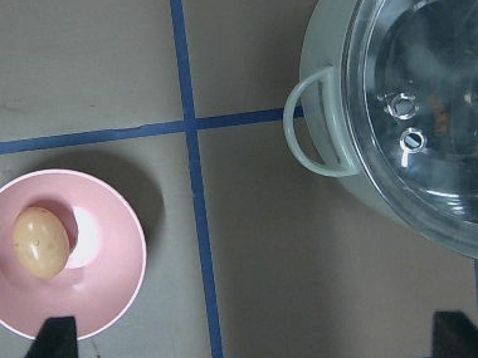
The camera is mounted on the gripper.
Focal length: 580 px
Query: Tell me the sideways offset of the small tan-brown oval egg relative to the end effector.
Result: Measured left/right from the fingertips, the small tan-brown oval egg sits 0.141 m left.
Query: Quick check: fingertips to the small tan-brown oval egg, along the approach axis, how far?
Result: Ignoring sideways offset, the small tan-brown oval egg is ahead of the fingertips along the approach axis by 0.292 m.
